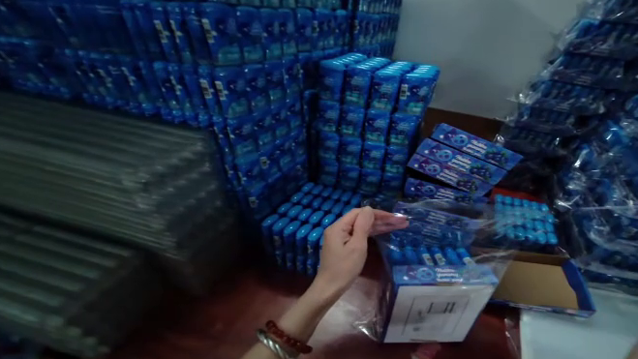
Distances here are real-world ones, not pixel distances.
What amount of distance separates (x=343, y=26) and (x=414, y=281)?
547mm

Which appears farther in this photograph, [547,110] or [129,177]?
[547,110]

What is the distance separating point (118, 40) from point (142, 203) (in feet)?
0.748

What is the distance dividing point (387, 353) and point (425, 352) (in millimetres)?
55

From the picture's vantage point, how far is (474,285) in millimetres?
346

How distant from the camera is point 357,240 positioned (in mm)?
324

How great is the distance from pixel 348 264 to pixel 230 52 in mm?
312

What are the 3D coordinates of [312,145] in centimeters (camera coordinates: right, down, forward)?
(-1.0, -8.3, 56.9)

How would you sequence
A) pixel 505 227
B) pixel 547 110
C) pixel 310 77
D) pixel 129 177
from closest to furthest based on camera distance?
pixel 129 177
pixel 310 77
pixel 505 227
pixel 547 110

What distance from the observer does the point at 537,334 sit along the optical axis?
436 millimetres

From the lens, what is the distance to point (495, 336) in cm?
43.5

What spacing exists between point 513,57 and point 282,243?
82.1cm

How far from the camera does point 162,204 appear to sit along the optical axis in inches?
14.74

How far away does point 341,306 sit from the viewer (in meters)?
0.498

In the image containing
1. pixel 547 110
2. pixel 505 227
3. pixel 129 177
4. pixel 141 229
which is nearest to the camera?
pixel 129 177

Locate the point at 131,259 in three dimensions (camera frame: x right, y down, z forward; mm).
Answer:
(-227, 132, 428)

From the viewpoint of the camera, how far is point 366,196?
570 mm

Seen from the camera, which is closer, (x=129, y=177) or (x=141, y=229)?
(x=129, y=177)

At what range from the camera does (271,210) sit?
51.9 cm

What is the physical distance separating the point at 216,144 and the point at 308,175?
8.94 inches

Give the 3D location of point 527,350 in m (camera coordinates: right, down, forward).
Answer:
(0.297, 0.325, 0.402)

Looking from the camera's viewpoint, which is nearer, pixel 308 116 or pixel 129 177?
pixel 129 177

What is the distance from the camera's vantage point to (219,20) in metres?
0.299
